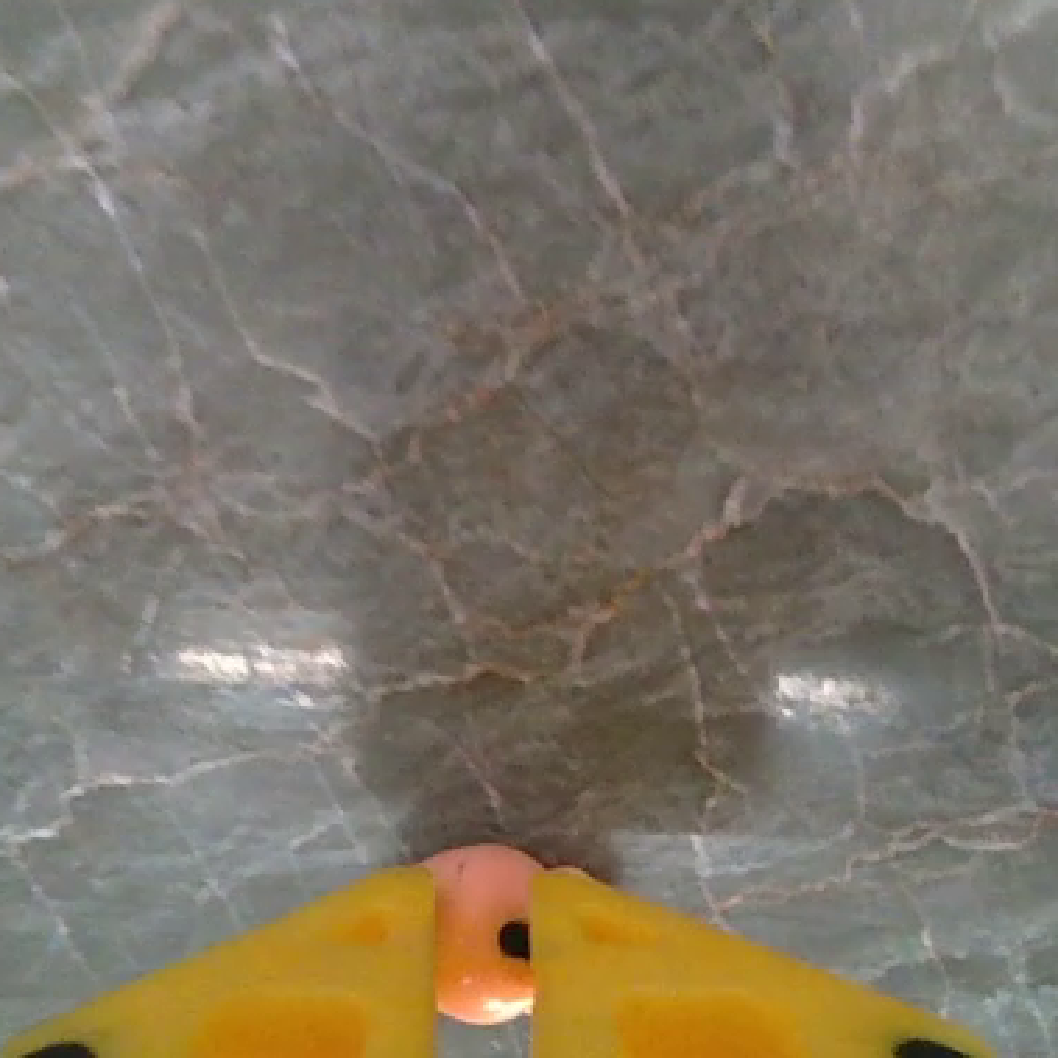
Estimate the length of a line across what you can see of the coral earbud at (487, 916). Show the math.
True size ≈ 1.6 cm
Edges: (479, 844), (499, 1021)
Apparent size = √((499 − 479)² + (1021 − 844)²) = 178 px
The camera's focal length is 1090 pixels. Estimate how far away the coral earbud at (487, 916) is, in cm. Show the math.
Distance from the camera = focal length × true size / apparent size = 1090 × 1.6 / 178 = 9.8 cm
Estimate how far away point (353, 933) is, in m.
0.079
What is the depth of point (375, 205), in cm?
8.5
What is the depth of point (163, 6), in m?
0.081
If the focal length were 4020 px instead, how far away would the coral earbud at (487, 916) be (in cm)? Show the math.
Distance from the camera = focal length × true size / apparent size = 4020 × 1.6 / 178 = 36.1 cm
